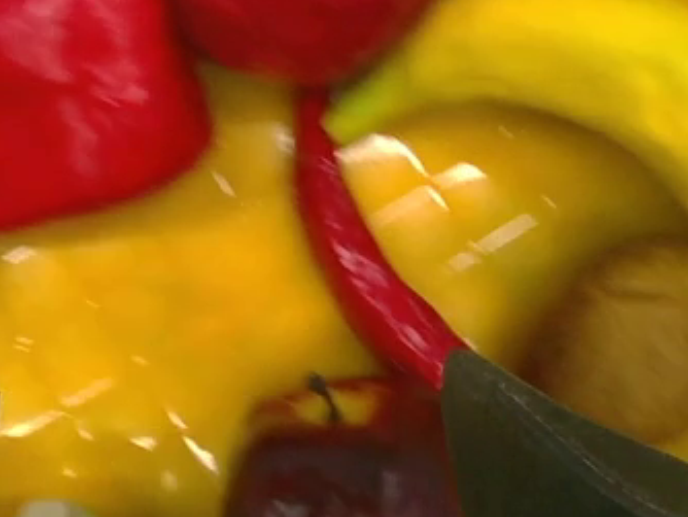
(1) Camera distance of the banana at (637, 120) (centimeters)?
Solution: 20.0 centimeters.
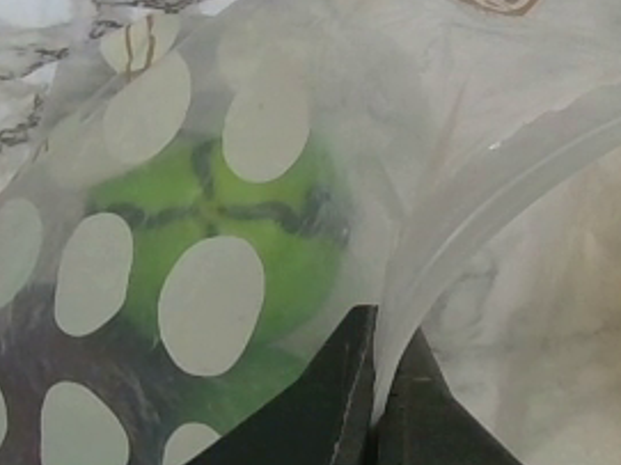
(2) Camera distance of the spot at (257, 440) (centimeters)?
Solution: 9.2 centimeters.
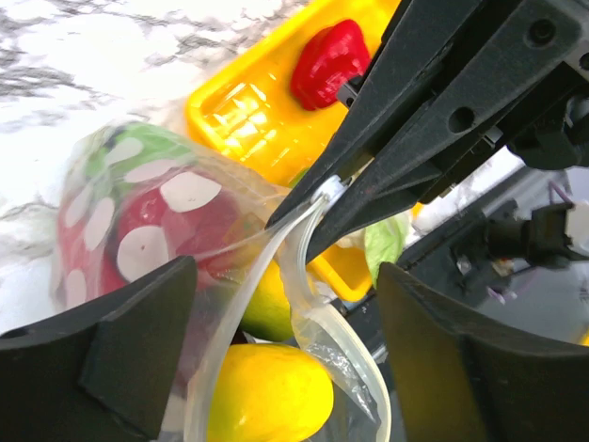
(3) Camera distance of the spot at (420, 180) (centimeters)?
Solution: 15.8 centimeters.
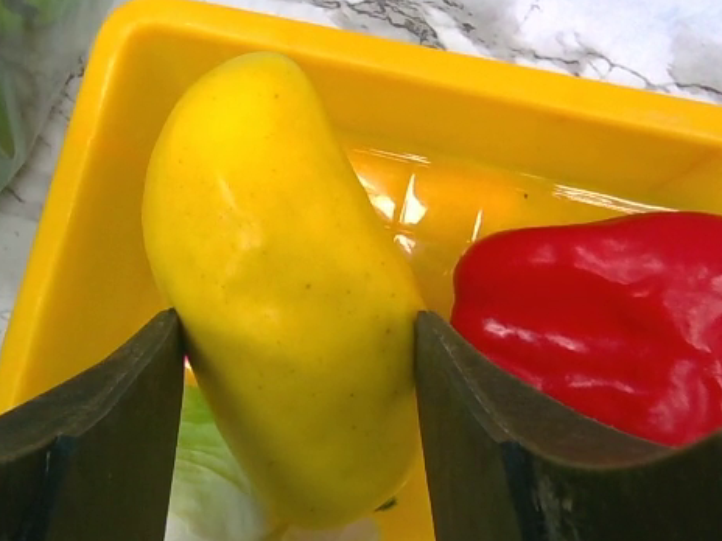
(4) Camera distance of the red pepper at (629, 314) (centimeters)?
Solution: 16.4 centimeters.
